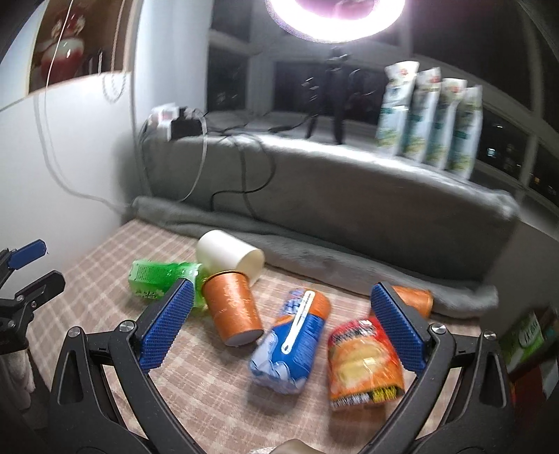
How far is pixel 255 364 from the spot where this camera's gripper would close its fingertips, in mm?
120

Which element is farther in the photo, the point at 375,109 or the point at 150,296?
the point at 375,109

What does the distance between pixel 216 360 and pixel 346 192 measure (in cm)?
30.1

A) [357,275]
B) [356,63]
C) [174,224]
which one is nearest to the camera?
[357,275]

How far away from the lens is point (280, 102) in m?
1.038

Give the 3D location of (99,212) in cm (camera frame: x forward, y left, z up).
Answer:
(41.3, 47.3, 2.2)

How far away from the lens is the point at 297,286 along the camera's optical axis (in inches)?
13.41

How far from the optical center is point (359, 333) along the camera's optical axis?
18.5 centimetres

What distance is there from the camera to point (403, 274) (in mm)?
298

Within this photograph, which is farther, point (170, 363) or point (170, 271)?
point (170, 271)

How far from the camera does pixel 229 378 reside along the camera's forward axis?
20.2 centimetres

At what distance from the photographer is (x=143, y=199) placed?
459 millimetres

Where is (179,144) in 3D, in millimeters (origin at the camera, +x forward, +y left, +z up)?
(404, 216, 163)

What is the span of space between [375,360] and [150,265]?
12.26 inches

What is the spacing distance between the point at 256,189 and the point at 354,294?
0.245 metres

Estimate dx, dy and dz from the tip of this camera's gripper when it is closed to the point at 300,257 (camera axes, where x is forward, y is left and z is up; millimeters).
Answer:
(219, -31, -23)

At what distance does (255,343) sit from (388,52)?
3.791ft

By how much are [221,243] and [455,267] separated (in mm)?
412

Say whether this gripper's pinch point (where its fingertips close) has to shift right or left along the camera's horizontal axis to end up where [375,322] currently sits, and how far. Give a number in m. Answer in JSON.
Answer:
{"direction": "right", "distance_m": 0.098}

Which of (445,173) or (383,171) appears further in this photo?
(445,173)

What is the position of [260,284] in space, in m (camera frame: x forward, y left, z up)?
(0.340, 0.034, -0.105)

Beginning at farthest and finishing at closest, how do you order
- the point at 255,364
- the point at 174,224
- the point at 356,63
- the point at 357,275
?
the point at 356,63 → the point at 174,224 → the point at 357,275 → the point at 255,364

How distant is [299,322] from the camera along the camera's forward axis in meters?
0.217

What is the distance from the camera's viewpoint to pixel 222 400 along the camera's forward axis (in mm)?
174

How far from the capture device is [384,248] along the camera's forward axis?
33.4 centimetres

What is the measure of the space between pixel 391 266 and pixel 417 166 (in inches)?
7.30

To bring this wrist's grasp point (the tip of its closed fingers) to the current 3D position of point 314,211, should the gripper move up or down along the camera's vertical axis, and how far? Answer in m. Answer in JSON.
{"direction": "up", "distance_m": 0.051}
